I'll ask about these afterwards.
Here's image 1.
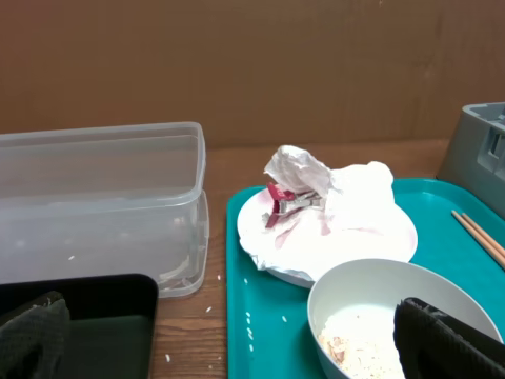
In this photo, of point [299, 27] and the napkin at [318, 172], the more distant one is point [299, 27].
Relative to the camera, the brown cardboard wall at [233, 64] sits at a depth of 0.56 m.
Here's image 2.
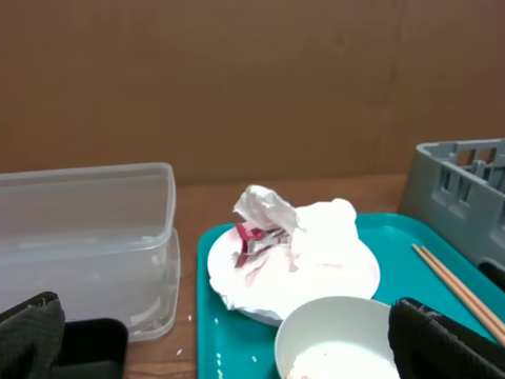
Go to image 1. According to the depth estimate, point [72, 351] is 0.26 m from the camera.
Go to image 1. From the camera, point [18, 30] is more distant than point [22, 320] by 0.45 m.
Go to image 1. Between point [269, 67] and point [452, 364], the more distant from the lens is point [269, 67].
